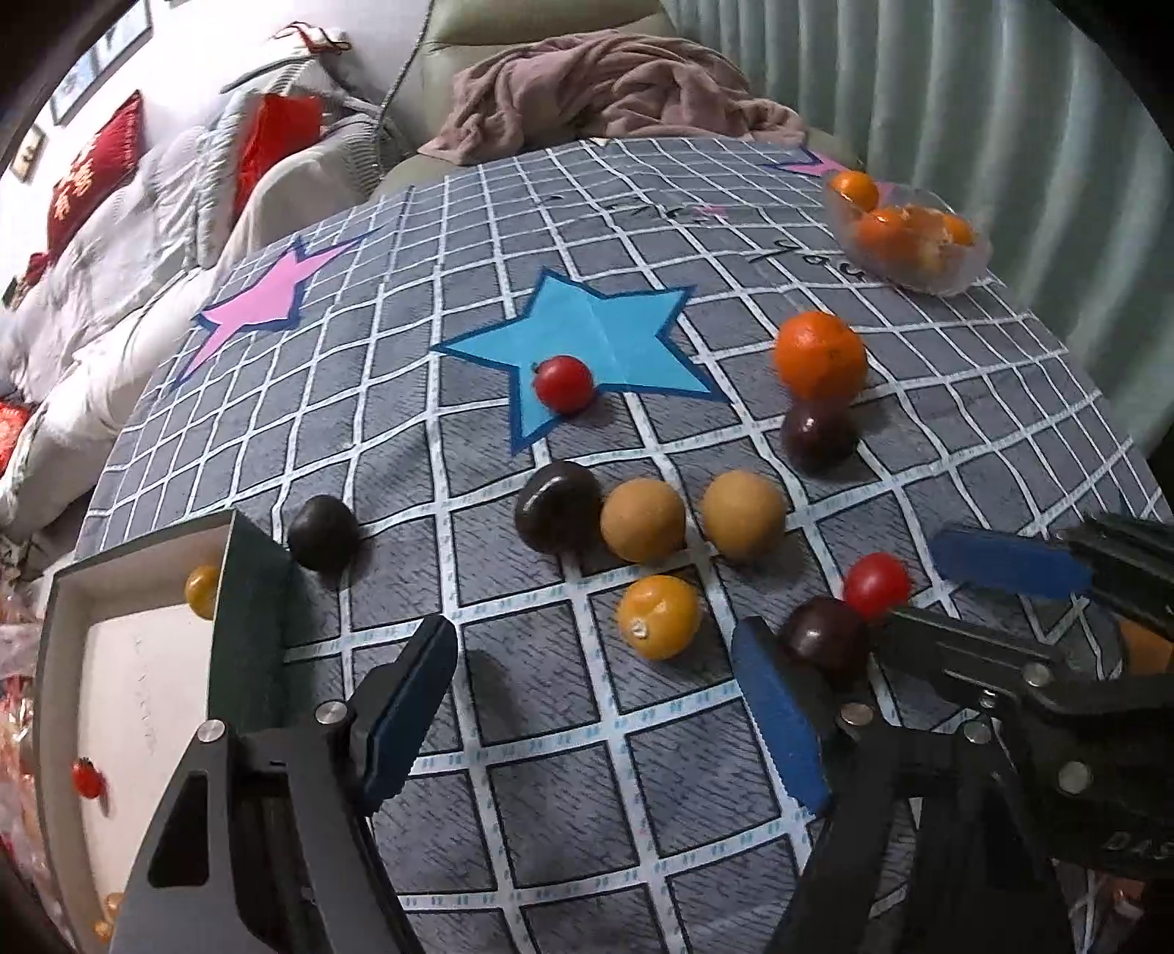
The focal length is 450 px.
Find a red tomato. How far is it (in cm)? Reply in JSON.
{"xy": [564, 385], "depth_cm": 16.2}
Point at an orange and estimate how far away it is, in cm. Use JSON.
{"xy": [821, 359], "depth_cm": 14.2}
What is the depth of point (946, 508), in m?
0.132
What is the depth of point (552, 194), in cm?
31.3
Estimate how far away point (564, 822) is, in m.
0.097
